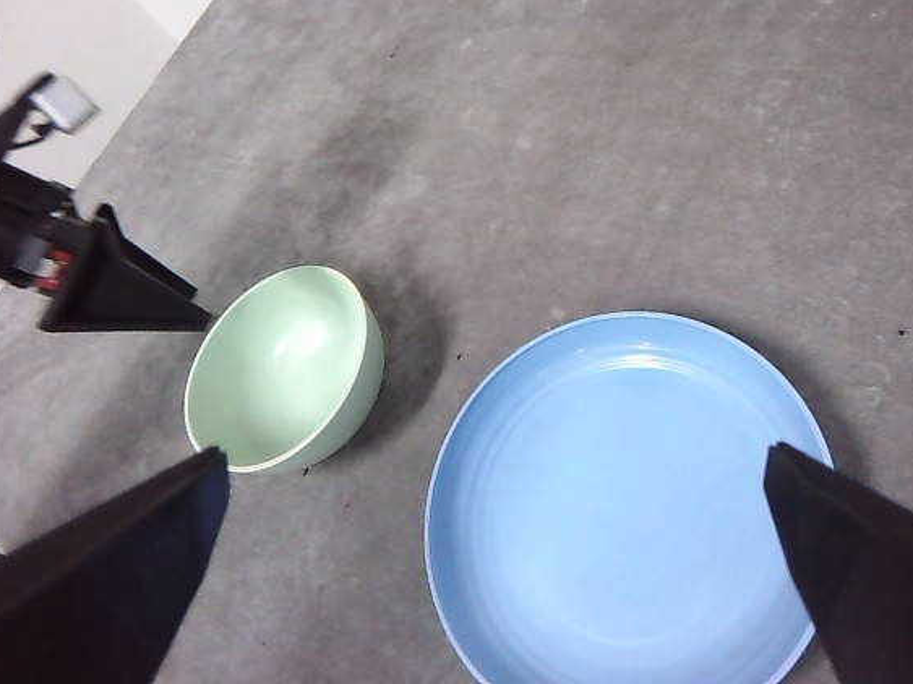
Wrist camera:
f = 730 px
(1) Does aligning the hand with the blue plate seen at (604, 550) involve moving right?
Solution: Yep
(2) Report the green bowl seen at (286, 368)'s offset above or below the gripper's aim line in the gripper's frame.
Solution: Down 16.3 centimetres
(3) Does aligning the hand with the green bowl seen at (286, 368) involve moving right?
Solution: Nope
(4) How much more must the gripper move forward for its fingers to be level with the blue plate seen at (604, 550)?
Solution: 18.0 centimetres
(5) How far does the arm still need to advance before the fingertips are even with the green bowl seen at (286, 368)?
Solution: 35.4 centimetres
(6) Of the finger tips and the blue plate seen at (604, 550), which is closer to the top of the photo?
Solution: The finger tips
